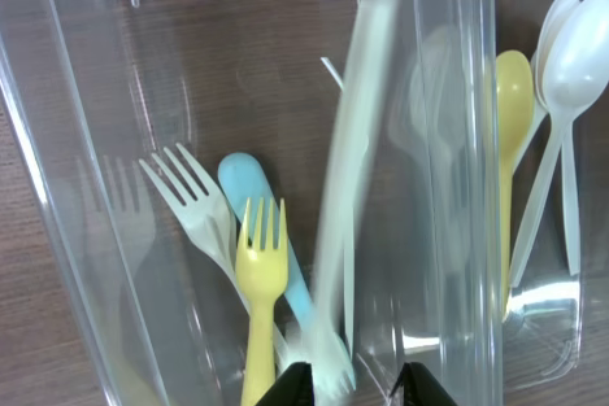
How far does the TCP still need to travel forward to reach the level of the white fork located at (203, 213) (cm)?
12.3cm
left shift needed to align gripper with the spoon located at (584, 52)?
no
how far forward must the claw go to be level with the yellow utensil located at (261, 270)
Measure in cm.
10.7cm
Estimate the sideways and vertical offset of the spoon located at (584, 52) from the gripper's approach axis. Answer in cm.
11.5cm right / 6.2cm up
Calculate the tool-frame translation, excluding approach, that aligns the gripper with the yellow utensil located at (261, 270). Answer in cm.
4.9cm left / 3.5cm down
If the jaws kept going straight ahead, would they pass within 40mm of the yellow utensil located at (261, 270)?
no
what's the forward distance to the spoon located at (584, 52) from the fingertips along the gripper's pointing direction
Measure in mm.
164mm
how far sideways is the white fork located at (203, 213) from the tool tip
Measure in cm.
7.9cm left
